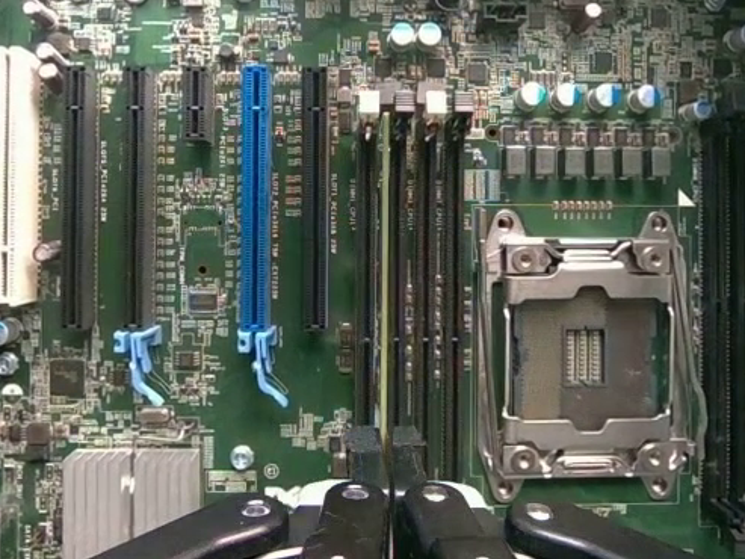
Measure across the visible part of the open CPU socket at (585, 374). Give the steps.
True size ~ 8.4 cm
Opposite edges: (585, 239), (585, 476)
Apparent size = 476 - 239 = 237 px
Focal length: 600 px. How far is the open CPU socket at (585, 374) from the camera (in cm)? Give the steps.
Distance = focal length * true size / apparent size = 600 * 8.4 / 237 = 21.3 cm
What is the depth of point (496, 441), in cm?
20.8
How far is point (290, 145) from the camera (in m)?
0.212
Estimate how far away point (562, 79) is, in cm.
21.5
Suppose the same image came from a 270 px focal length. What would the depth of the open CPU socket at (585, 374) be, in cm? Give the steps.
Distance = focal length * true size / apparent size = 270 * 8.4 / 237 = 9.6 cm
